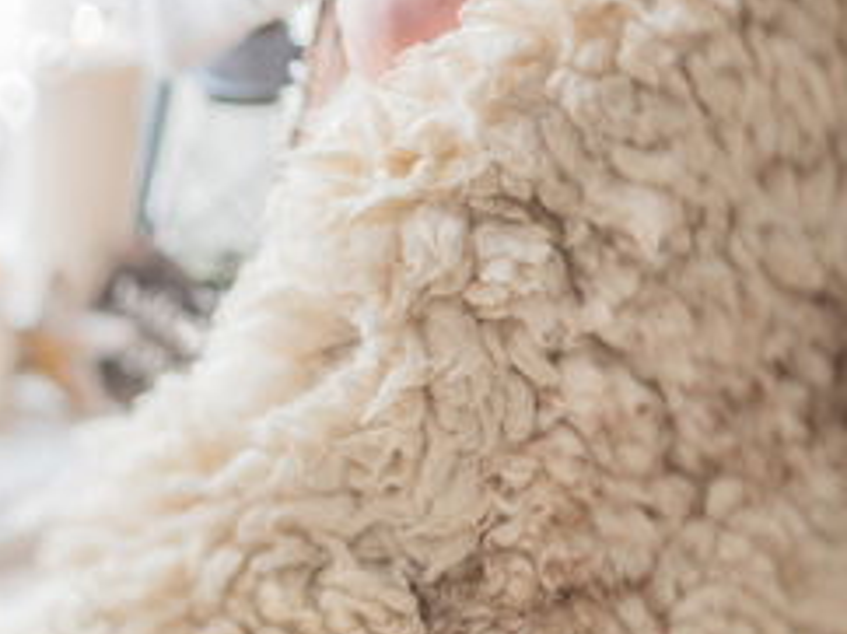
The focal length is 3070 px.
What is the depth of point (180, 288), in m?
2.25
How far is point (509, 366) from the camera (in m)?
1.44
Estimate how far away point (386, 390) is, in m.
1.46
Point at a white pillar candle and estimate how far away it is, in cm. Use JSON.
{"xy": [82, 162], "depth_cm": 233.4}
